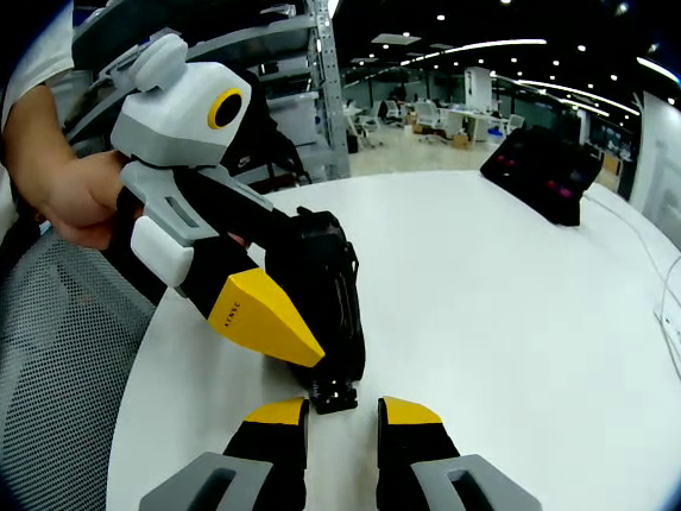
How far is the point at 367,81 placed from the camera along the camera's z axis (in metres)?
4.520

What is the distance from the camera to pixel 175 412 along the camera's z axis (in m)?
0.123

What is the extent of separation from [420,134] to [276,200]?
4.354m

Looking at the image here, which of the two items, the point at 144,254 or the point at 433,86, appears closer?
the point at 144,254

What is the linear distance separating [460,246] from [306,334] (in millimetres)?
209

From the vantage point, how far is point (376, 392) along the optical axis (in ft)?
0.442

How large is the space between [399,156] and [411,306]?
126.06 inches

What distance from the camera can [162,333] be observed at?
18.9 cm

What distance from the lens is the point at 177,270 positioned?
8.7 centimetres

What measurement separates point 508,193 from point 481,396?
0.386 m

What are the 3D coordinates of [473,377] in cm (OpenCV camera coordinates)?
(8.6, 7.7, 13.1)

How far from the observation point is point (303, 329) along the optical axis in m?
0.102

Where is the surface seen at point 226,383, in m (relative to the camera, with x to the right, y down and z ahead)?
(-0.080, 0.088, 0.146)

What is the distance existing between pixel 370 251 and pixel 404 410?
0.185 m

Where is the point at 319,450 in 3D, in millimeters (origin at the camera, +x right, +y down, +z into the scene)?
(-12, 106, 107)

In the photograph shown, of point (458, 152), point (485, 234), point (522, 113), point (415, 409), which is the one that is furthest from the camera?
point (522, 113)

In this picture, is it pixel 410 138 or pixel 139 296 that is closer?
pixel 139 296

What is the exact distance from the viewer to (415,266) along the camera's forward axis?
0.229 metres

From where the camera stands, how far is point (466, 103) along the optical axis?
4052mm

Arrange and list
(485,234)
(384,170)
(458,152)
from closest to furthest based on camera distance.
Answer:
(485,234) → (384,170) → (458,152)

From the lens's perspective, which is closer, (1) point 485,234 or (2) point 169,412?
(2) point 169,412

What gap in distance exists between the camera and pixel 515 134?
37.6cm

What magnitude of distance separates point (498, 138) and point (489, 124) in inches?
16.32
